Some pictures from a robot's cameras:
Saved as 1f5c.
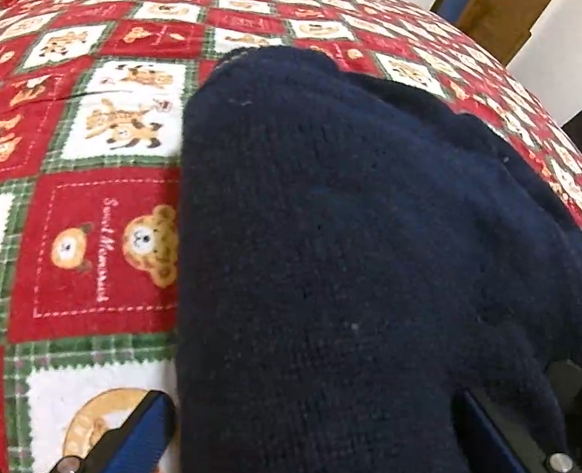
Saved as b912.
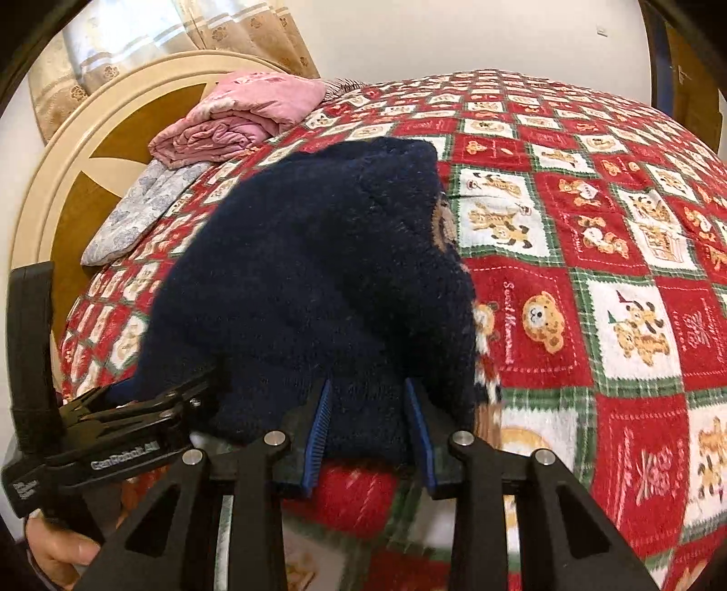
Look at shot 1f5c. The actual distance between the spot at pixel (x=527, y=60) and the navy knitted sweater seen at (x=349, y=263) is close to three hundred five centimetres.
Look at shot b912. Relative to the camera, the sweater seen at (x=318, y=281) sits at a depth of fourteen centimetres.
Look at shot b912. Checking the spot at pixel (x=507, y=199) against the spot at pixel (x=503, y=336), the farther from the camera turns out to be the spot at pixel (x=507, y=199).
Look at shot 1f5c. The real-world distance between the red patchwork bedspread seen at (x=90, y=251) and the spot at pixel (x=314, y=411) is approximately twelve centimetres.
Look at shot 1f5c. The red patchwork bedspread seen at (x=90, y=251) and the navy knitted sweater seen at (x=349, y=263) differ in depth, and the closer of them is the navy knitted sweater.
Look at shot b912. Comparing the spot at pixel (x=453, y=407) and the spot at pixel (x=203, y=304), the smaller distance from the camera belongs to the spot at pixel (x=453, y=407).
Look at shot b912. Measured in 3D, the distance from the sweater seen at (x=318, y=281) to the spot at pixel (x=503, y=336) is eleven centimetres.
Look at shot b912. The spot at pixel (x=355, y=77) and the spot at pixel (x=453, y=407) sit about one hundred ninety-eight centimetres from each other.
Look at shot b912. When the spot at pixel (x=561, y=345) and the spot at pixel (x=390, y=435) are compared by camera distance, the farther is the spot at pixel (x=561, y=345).
